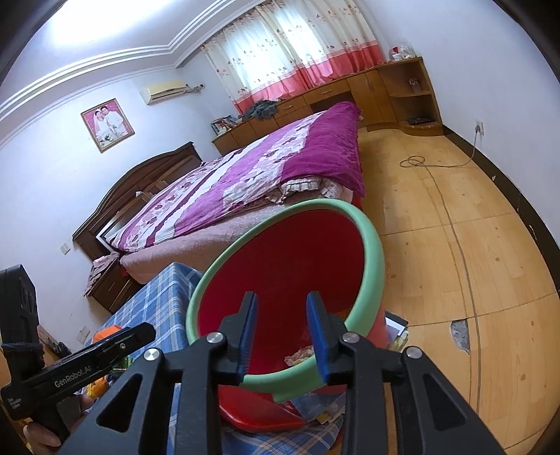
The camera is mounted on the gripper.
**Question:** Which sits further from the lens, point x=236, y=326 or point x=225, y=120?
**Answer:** Point x=225, y=120.

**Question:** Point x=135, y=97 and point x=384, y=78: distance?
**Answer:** About 10.4 feet.

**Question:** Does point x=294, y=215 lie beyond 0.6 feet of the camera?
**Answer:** Yes.

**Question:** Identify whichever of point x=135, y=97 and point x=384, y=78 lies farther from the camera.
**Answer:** Point x=135, y=97.

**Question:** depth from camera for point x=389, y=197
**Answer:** About 3.9 feet.

